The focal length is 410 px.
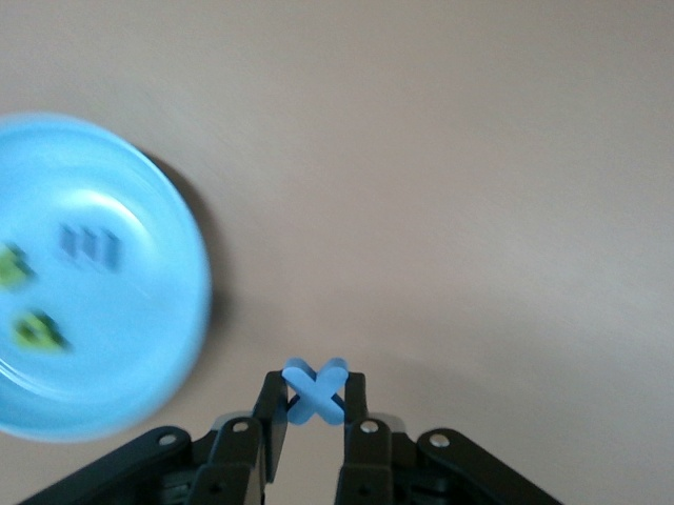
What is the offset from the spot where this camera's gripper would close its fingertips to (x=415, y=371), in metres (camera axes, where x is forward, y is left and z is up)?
(0.109, -0.061, -0.015)

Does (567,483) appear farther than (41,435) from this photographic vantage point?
Yes

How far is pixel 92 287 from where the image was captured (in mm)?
272

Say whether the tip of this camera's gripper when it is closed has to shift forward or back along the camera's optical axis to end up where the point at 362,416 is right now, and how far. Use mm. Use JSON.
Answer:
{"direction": "back", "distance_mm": 38}

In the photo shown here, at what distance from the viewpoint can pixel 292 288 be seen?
0.27 meters

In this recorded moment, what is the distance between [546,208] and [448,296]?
8.6 centimetres

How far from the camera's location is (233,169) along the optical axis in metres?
0.27

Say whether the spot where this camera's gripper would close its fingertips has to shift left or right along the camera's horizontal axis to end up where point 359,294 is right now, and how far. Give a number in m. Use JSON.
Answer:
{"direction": "right", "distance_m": 0.023}

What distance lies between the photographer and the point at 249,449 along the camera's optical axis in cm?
10.6

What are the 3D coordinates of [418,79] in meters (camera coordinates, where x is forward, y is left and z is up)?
(0.264, -0.051, 0.116)

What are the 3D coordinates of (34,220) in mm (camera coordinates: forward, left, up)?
(270, 205, 24)

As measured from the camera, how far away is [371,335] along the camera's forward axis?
273mm

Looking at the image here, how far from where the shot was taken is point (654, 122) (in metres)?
0.26

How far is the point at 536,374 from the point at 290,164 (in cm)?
21.6

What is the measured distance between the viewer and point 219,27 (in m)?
0.27

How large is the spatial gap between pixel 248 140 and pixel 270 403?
0.19 m

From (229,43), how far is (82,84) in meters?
0.10

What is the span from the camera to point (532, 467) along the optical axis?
0.28 m

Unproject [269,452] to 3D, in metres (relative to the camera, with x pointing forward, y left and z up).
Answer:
(0.126, 0.022, -0.061)

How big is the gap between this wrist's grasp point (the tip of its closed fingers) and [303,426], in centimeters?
12.5

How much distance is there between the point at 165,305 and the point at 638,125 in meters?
0.33

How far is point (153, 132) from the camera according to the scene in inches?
10.63

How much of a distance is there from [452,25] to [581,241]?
164 millimetres
